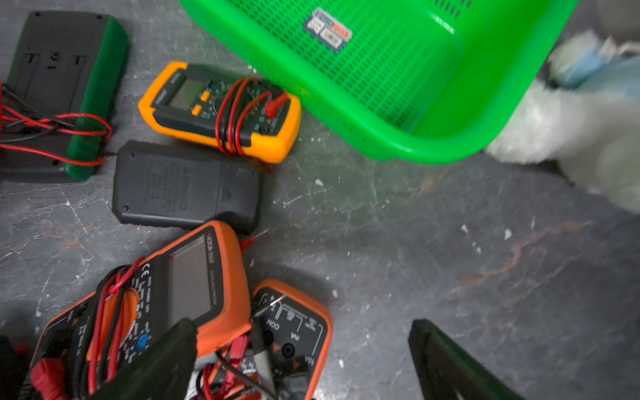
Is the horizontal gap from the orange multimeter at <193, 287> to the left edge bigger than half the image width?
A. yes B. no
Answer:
B
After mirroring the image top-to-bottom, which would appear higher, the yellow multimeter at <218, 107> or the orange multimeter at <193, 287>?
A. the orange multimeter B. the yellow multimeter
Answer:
A
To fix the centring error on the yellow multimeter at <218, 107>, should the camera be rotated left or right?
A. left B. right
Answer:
A
